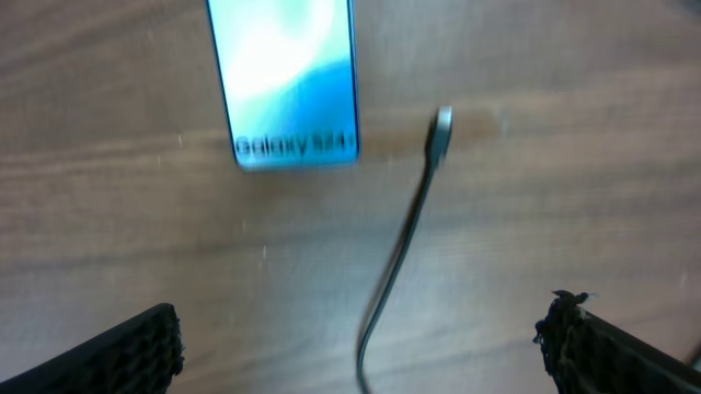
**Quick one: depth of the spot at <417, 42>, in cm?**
19.4

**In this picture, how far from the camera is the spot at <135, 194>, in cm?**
22.6

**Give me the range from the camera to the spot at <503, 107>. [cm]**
20.6

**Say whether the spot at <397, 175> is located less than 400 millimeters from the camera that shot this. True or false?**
True

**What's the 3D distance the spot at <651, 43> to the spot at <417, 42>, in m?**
0.128

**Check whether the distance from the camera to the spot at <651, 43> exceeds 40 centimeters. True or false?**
False

